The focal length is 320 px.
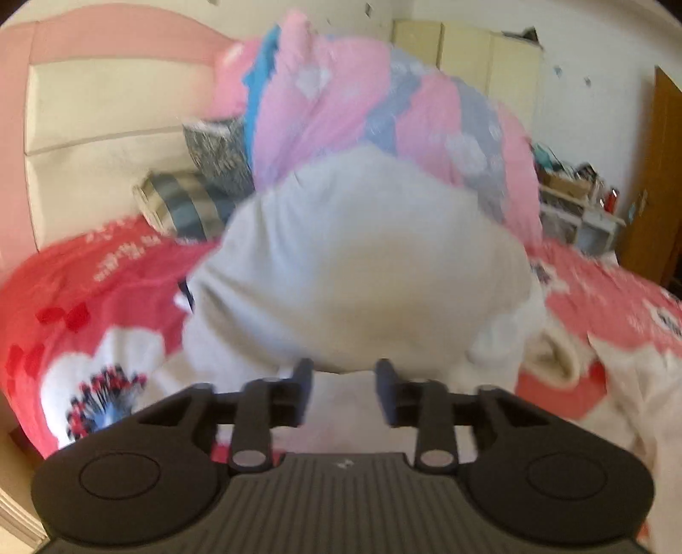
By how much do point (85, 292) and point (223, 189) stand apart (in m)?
0.419

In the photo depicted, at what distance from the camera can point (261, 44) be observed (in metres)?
0.631

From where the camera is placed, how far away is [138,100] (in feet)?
1.686

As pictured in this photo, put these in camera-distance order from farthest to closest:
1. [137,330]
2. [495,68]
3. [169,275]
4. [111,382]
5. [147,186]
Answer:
[495,68]
[147,186]
[169,275]
[137,330]
[111,382]

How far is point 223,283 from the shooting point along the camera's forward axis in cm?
32.1

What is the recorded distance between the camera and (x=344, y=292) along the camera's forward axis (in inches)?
12.81

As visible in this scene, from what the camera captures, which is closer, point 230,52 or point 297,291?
point 297,291

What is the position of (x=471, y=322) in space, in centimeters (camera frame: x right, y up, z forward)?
(14.0, -4.0, 33.0)

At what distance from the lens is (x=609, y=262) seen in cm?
96.0

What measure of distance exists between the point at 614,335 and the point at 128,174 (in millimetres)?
1102

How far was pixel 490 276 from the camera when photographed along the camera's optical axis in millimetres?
350

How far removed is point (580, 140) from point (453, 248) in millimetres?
2586

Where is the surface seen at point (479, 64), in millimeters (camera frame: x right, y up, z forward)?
(931, 1537, 1657)

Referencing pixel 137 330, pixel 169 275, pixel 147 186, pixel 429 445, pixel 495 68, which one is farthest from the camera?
pixel 495 68

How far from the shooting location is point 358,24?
1316 millimetres

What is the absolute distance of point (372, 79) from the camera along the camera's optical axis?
0.668 meters

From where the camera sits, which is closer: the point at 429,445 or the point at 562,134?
the point at 429,445

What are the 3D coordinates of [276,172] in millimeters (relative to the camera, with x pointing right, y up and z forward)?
(-149, 248, 652)

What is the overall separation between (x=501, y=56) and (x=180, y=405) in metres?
2.467

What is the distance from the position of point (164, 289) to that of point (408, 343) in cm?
31.9

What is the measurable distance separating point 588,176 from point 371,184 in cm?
239.2

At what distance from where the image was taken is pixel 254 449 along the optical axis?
6.2 centimetres

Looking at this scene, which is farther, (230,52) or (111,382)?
(230,52)
